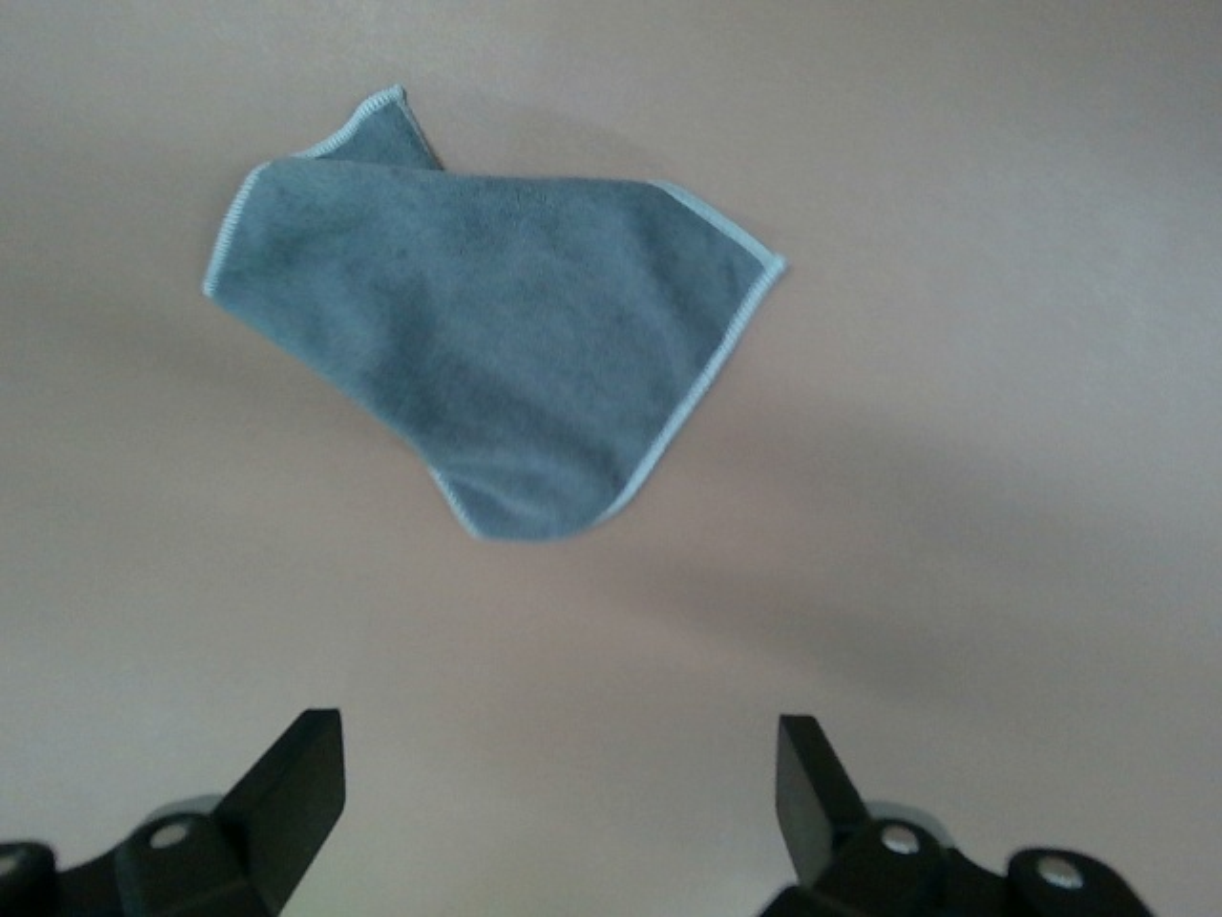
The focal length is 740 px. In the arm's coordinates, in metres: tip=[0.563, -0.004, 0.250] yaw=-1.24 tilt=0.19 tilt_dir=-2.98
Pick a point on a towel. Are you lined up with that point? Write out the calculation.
Towel: at (537, 329)
Spot straight below the gripper: (604, 435)
Offset right in the image ≈ -0.033 m
Offset up in the image ≈ 0.057 m
Image right, in the arm's axes = (cos(yaw), sin(yaw)) = (cos(-1.24), sin(-1.24)) = (0.325, -0.946)
Image up, in the arm's axes = (-sin(yaw), cos(yaw)) = (0.946, 0.325)
Move = offset right × image right + offset up × image up = -0.033 × (0.325, -0.946) + 0.057 × (0.946, 0.325) = (0.043, 0.050) m
Target = tip + move = (0.563, -0.004) + (0.043, 0.050) = (0.606, 0.046) m
Distance to move = √(0.043² + 0.050²) = 0.066 m
Lined up (within 0.02 m)? 0.066 ≥ 0.02, so no
